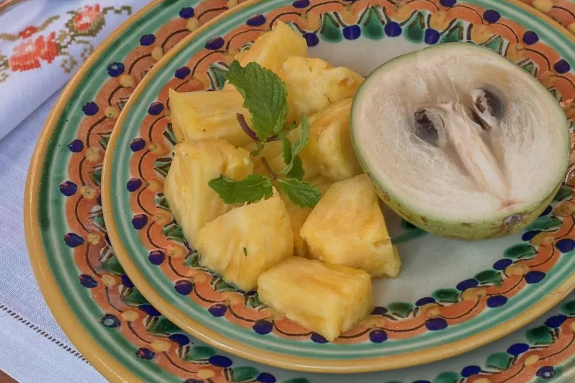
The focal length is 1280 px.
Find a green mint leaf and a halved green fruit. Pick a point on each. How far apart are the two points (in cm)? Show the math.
Green mint leaf: at (261, 97), depth ≈ 53.2 cm
Halved green fruit: at (461, 140), depth ≈ 52.6 cm
Gap across the image ≈ 8.4 cm
Depth gap = 53.2 − 52.6 = 0.6 cm
Total distance = √(gap across the image² + depth gap²) = √(8.4² + 0.6²) = 8.4 cm
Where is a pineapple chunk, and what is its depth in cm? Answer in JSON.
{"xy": [317, 294], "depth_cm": 48.6}
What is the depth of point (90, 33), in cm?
66.5
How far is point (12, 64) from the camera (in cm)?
65.6
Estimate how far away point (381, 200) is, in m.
0.526
